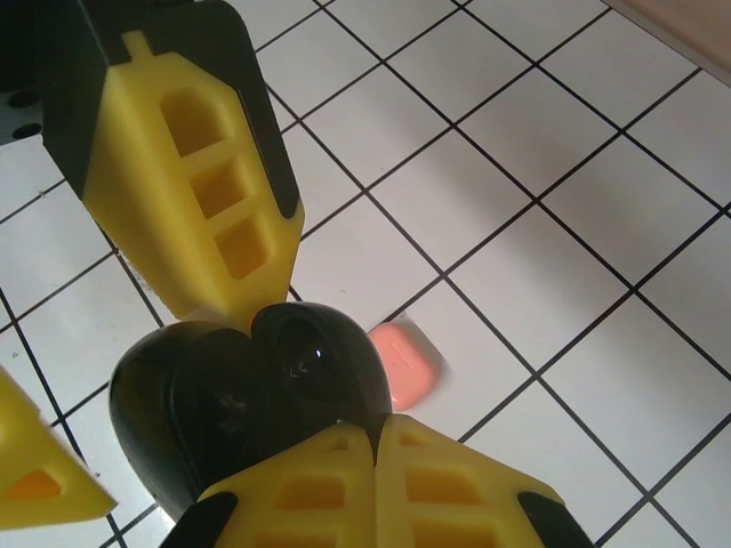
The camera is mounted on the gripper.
Between the point at (449, 203) and the point at (227, 172), the more distant from the lens is the point at (449, 203).
The point at (647, 172) sits 365 mm from the camera.
Measured from the camera, the point at (409, 180) is 385 mm away.
The range from the camera to the point at (62, 37) is 69 mm.
